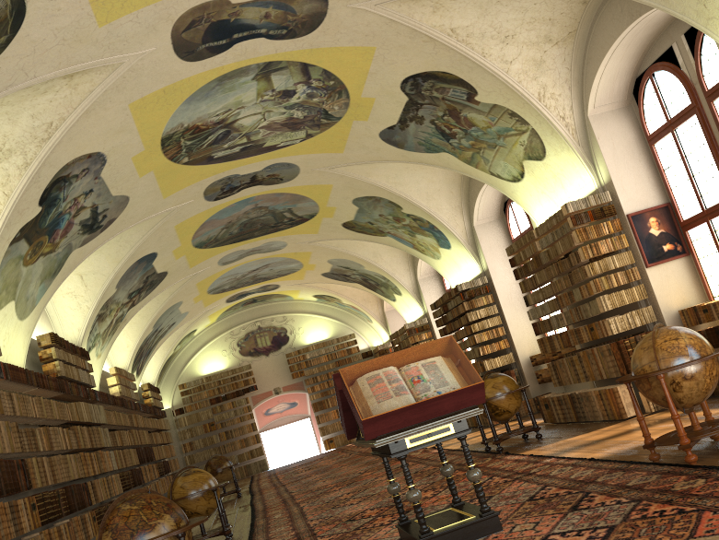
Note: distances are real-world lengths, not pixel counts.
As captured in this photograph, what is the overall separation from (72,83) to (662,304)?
10.2 metres

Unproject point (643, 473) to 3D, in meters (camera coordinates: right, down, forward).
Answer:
(2.96, 2.12, 8.55)

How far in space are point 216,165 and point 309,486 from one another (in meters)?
8.20

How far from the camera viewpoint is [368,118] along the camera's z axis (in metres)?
16.9

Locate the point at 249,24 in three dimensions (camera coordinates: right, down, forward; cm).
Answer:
(-168, -373, 1235)

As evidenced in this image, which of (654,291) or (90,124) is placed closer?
(90,124)

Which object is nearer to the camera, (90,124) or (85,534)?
(90,124)

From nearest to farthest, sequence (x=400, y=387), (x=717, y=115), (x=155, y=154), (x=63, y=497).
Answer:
1. (x=400, y=387)
2. (x=717, y=115)
3. (x=63, y=497)
4. (x=155, y=154)

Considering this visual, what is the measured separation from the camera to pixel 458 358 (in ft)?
26.9

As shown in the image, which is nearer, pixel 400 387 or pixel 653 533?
pixel 653 533

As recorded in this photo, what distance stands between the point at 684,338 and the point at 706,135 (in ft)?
18.1

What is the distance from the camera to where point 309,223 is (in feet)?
82.7

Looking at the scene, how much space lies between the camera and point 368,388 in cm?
803

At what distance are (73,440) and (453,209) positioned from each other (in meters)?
11.4

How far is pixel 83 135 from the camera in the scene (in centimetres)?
1294

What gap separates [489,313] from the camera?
21.9m

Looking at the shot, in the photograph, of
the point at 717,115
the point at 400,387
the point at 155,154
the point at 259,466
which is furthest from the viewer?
the point at 259,466

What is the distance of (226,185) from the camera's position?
64.3 ft

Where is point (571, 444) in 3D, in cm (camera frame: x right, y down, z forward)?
(332, 274, 1285)

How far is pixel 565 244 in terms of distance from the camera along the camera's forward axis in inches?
581

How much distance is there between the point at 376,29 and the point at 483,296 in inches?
440

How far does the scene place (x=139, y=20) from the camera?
11.0m

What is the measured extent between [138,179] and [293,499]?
7.69m
